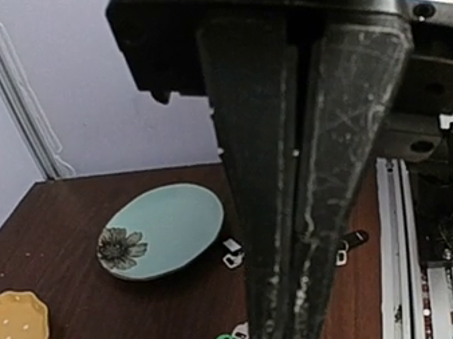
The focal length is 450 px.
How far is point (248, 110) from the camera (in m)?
0.088
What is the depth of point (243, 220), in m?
0.089
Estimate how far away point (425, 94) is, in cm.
12.3
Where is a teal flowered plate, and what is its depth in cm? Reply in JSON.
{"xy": [164, 229], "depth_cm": 65.7}
